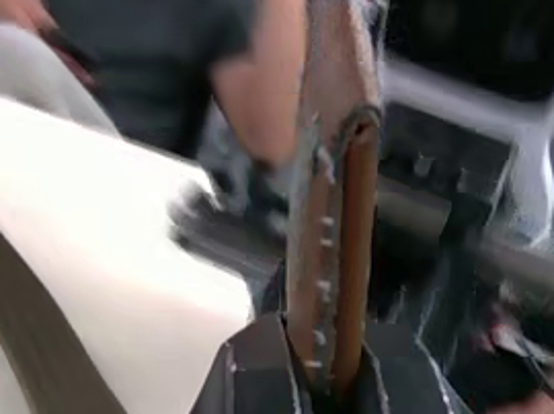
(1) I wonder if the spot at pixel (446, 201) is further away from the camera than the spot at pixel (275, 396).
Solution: yep
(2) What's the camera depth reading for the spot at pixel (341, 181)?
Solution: Somewhere near 69 mm.
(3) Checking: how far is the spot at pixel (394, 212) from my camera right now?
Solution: It's 193 mm away.
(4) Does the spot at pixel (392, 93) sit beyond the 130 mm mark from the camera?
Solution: yep
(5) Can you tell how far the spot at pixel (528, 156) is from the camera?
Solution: Looks like 199 mm.
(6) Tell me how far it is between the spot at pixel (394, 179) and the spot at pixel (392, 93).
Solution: Close to 20 mm.
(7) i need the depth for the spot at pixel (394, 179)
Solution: The camera is 197 mm from the spot at pixel (394, 179).
